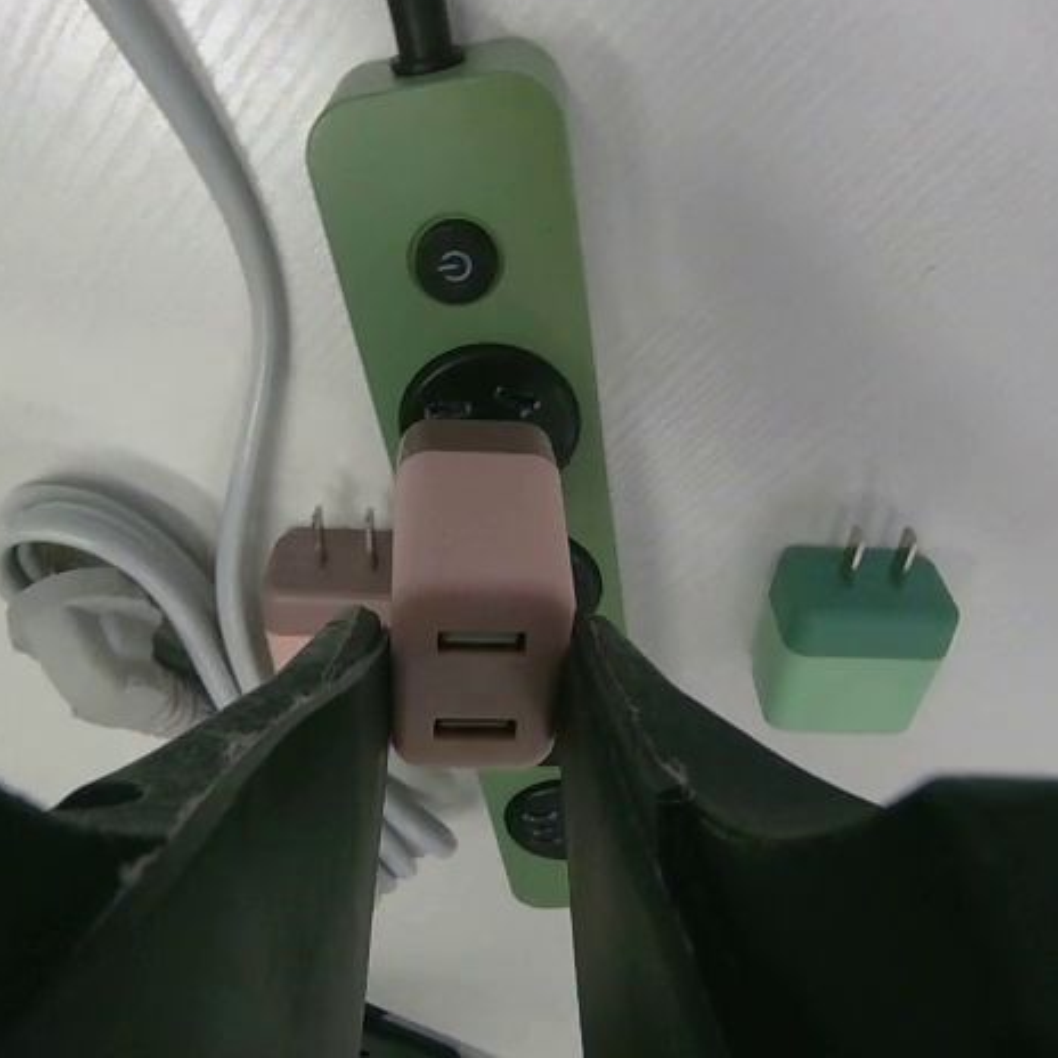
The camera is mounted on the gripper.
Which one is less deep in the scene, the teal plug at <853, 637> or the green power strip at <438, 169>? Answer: The green power strip
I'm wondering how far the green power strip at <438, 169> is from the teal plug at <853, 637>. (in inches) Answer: 5.9in
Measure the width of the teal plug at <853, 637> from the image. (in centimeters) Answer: 4.8cm
